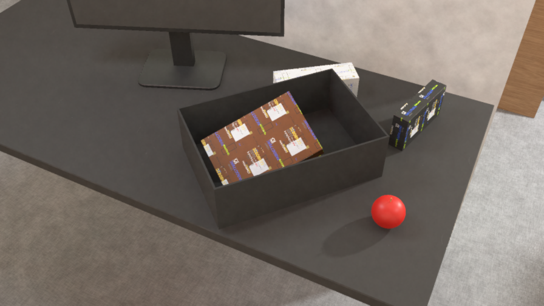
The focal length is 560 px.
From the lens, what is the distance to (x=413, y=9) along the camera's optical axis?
59.36 inches

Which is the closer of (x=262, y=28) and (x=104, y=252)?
(x=262, y=28)

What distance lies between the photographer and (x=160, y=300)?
1929 millimetres

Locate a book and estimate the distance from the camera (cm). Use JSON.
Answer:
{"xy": [262, 141], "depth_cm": 115.8}

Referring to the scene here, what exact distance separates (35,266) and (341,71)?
136.8 cm

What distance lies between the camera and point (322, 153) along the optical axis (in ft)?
3.804

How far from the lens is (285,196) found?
113.8 centimetres

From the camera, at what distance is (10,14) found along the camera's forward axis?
173.4 cm

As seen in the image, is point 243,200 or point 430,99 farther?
point 430,99

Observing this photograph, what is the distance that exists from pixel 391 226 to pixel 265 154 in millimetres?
293

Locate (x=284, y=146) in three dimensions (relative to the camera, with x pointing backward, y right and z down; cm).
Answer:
(-114.8, 2.6, -1.3)

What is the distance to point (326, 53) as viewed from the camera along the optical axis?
1.732 meters

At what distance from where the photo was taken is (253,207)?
1.121 metres

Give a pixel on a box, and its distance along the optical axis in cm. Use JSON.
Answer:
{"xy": [416, 115], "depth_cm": 124.3}

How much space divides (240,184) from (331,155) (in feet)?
0.636

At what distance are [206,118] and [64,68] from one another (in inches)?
20.55

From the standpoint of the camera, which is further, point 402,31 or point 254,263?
point 254,263

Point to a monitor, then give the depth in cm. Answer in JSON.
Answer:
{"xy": [180, 28], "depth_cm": 141.9}

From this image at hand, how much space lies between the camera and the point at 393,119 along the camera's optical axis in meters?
1.247

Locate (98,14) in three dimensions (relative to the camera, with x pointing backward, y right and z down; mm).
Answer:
(-1412, -440, -353)
